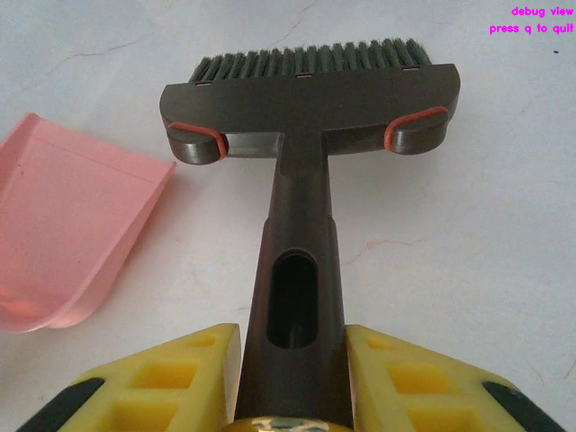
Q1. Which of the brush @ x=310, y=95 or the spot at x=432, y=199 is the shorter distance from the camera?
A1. the brush @ x=310, y=95

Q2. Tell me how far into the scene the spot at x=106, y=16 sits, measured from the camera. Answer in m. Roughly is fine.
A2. 0.33 m

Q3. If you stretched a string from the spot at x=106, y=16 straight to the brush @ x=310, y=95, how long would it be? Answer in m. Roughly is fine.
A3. 0.28 m

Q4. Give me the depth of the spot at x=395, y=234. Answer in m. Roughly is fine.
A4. 0.19 m

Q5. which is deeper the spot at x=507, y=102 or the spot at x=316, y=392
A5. the spot at x=507, y=102

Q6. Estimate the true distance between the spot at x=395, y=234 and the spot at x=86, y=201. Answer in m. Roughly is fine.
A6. 0.21 m

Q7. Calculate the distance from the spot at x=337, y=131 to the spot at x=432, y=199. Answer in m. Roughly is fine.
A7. 0.08 m

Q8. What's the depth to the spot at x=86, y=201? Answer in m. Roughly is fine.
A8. 0.25 m

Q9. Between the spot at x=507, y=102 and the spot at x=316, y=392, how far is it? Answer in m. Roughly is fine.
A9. 0.21 m

